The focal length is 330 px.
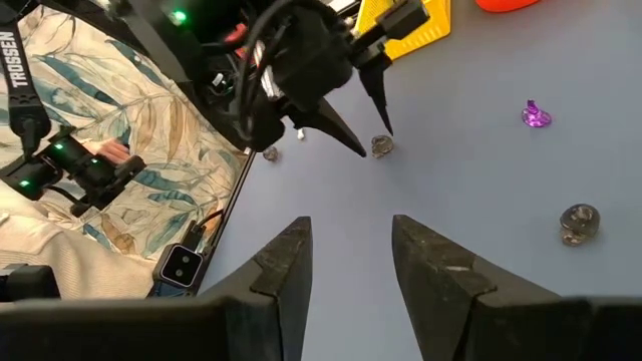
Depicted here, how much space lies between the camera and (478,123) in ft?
0.936

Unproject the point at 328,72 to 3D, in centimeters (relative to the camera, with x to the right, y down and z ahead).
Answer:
(0.7, -7.1, 22.1)

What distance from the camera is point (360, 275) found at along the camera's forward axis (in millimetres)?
275

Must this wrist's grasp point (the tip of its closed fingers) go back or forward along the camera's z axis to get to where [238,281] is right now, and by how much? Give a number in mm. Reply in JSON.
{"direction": "back", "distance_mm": 44}

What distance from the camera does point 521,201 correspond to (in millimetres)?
225

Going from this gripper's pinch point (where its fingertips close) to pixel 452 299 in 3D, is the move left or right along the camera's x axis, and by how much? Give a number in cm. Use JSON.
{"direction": "right", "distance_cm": 1.7}

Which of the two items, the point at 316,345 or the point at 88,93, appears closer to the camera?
the point at 316,345

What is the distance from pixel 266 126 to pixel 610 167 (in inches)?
9.49

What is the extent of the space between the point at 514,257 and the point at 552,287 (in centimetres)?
2.7

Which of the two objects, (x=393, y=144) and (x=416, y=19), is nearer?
(x=416, y=19)

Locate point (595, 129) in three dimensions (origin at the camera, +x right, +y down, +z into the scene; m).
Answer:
(0.188, -0.033, 0.220)

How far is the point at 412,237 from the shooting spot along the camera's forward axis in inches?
3.42

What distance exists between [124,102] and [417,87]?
1.918 meters

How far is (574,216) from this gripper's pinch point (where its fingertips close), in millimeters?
155

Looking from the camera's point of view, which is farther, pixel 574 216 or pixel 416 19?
pixel 416 19

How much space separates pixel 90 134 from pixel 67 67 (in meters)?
0.356

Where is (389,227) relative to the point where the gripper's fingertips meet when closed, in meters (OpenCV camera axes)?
(0.051, 0.024, 0.175)

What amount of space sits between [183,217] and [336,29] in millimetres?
2141

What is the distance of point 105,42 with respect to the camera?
5.570ft

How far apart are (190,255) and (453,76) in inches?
14.58

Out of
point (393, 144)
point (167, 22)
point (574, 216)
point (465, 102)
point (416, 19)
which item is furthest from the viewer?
point (393, 144)

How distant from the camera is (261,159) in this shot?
512 millimetres

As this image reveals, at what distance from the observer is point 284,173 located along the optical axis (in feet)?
1.461

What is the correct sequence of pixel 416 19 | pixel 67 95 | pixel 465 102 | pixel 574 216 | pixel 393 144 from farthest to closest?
pixel 67 95, pixel 393 144, pixel 465 102, pixel 416 19, pixel 574 216

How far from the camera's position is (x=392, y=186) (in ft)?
1.012

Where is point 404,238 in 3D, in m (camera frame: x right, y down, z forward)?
(0.024, 0.017, 0.092)

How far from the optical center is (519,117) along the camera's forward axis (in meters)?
0.263
